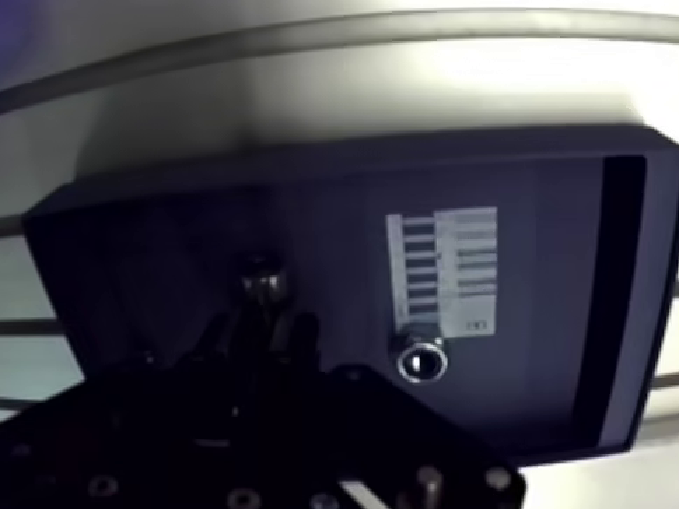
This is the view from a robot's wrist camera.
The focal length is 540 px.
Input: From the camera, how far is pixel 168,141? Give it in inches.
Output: Looks like 6.7 in.
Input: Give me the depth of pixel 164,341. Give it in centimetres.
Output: I'd say 20.2 cm.
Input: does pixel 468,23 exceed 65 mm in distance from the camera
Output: Yes
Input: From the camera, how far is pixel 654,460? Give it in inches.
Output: 8.4 in.
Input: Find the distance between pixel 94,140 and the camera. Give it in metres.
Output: The camera is 0.172 m from pixel 94,140.
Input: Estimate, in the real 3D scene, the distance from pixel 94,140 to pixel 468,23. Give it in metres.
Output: approx 0.131 m
